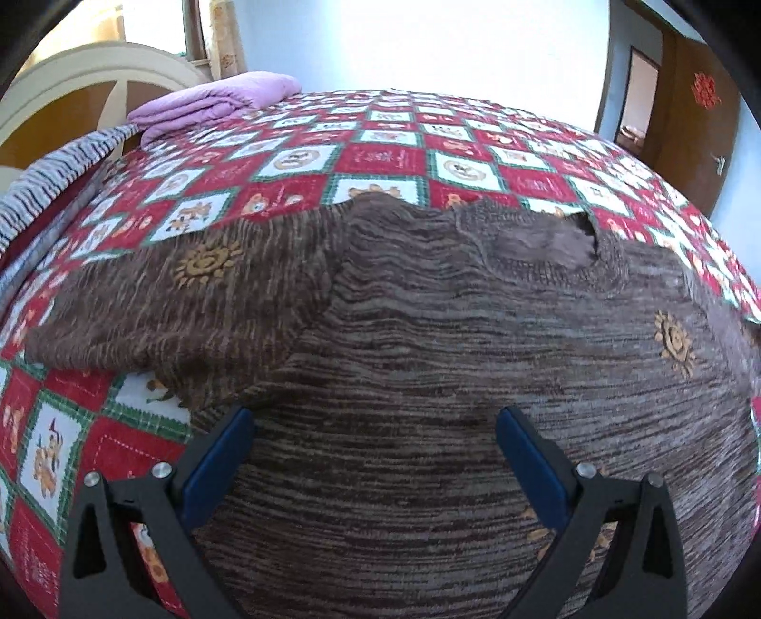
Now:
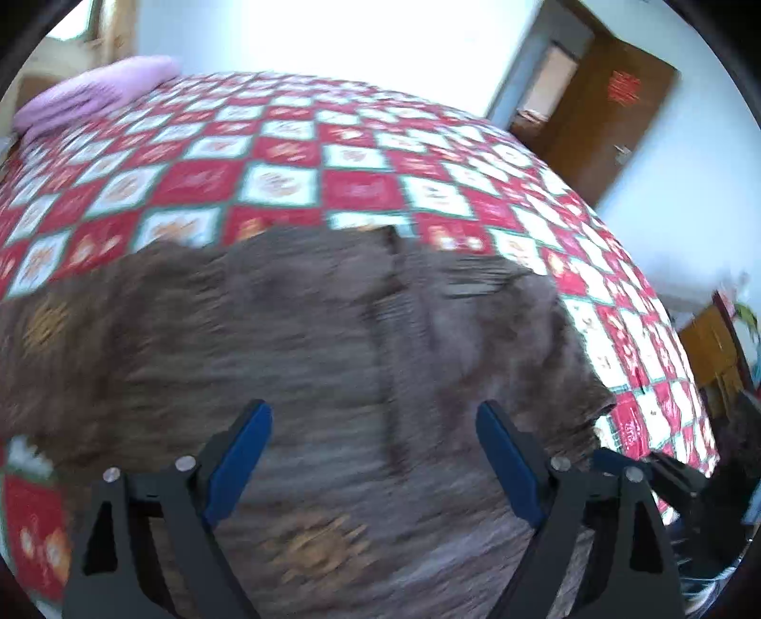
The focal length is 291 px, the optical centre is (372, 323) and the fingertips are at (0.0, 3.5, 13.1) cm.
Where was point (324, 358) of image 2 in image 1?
[566, 313]
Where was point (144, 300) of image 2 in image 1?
[364, 239]
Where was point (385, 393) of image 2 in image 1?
[625, 349]
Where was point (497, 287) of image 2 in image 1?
[673, 271]
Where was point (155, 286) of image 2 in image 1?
[376, 228]
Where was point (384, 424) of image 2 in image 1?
[629, 379]
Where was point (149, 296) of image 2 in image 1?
[369, 236]
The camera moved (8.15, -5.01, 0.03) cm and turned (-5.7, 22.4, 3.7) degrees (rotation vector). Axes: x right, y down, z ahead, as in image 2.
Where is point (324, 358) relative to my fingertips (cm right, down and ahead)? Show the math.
Same point in image 1: (566, 313)
Lens distortion: too large to triangulate
Depth ≈ 17.7 cm
Right of the camera = (x − centre x) × depth / focal length = (324 − 372) × 17.7 / 291 = -2.9 cm
Down from the camera = (y − centre y) × depth / focal length = (358 − 323) × 17.7 / 291 = 2.1 cm
From the fingertips = (right, down, depth) − fingertips = (-2.9, 2.1, 17.7) − (0.0, 3.5, 13.1) = (-2.9, -1.4, 4.6) cm
Between the fingers? no
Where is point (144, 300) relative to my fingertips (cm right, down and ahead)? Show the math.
Same point in image 1: (364, 239)
Lens distortion: noticeable, but triangulation still works here
Corrected for the turn = (364, 239) rotated by (5.7, -22.4, -3.7) degrees = (232, 201)
Shift in y = 201 − 300 = -99 px
Pixels from centre = 201 − 323 = -122 px
Depth = (focal length × move down − pixels from centre × move ahead) / shift = (291 × (-5.01) − (-122) × 0.03) / (-99) = (-1457.91 − (-3.66)) / (-99) = -1454.25 / (-99) = 14.7 cm
Right of the camera ≈ -14.9 cm
Down from the camera ≈ -1.5 cm
From the fingertips = (right, down, depth) − fingertips = (-14.9, -1.5, 14.7) − (0.0, 3.5, 13.1) = (-14.9, -5.0, 1.6) cm
Between the fingers? no
